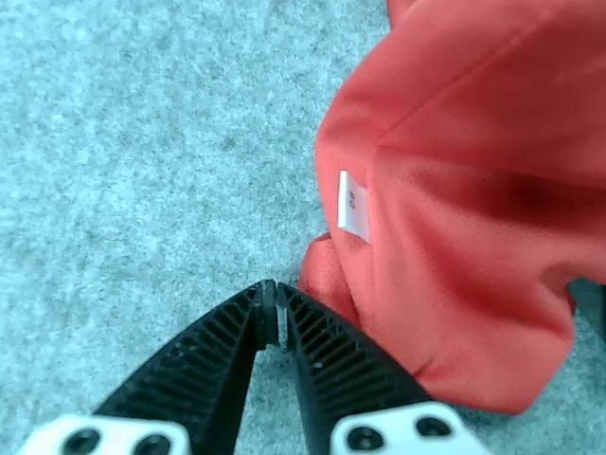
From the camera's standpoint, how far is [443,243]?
124mm

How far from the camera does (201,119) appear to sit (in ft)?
0.47

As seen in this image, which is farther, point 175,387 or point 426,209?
point 426,209

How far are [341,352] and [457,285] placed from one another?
4.9cm

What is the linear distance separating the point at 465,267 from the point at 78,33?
14.4 cm

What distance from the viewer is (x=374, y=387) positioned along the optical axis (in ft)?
0.28

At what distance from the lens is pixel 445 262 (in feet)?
0.41

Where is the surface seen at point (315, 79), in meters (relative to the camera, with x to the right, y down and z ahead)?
(0.008, -0.048, 0.145)

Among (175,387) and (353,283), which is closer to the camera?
(175,387)

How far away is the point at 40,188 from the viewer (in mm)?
140

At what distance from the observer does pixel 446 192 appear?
0.409 ft

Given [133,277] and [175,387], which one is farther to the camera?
[133,277]

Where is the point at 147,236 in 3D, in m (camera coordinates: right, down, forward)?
(-0.046, 0.005, 0.139)

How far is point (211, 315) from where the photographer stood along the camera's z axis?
10.7cm

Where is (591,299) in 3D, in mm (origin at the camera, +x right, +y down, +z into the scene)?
(96, 25, 138)

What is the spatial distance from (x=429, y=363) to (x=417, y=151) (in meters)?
0.06

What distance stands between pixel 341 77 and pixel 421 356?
0.09 meters

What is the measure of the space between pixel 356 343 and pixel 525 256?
5.9 cm

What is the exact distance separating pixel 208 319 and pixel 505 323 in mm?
83

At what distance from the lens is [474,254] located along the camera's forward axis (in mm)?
122

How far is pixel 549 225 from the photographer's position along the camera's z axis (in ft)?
0.40
